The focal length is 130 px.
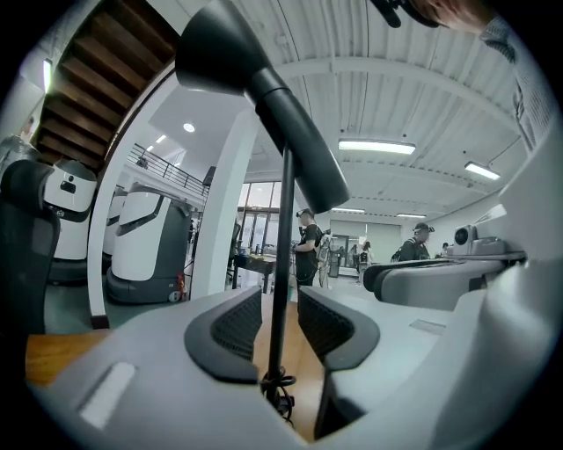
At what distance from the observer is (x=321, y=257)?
1.67 m

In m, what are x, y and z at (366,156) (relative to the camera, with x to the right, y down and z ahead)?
(1.664, -1.315, 2.205)

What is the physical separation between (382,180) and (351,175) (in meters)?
0.85

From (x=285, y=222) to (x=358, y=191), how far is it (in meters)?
4.31

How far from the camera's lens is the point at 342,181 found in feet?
0.38

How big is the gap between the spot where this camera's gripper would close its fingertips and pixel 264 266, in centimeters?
147.0

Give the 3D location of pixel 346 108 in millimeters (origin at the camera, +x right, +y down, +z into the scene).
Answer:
(867, -1558, 1358)

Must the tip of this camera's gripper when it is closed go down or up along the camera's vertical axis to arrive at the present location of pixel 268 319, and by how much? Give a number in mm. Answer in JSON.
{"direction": "down", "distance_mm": 405}

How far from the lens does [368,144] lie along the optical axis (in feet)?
4.92

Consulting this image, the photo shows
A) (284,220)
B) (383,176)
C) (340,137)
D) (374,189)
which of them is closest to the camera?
(284,220)

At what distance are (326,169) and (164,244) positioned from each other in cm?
142.3

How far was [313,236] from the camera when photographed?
1.69 m

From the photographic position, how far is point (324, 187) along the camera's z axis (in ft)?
0.38

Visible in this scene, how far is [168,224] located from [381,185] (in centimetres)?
437.8

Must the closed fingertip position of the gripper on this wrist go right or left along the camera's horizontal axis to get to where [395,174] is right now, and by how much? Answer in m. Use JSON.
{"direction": "right", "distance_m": 2.401}

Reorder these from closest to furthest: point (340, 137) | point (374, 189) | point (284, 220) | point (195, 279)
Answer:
point (284, 220)
point (195, 279)
point (340, 137)
point (374, 189)

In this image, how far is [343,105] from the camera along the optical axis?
4.363 ft

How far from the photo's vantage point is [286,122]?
0.10 metres

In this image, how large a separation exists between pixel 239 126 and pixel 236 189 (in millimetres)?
784

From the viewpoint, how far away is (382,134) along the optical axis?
1.59 meters

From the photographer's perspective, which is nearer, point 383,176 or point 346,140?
point 346,140

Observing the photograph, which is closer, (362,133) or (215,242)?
(215,242)

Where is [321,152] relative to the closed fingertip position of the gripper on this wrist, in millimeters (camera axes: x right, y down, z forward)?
(28, -118, 0)

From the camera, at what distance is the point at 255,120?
4.527ft

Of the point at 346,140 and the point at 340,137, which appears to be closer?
the point at 346,140

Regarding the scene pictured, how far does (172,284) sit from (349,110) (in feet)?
9.68

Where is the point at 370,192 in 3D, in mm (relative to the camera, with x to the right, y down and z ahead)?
(2688, -923, 3540)
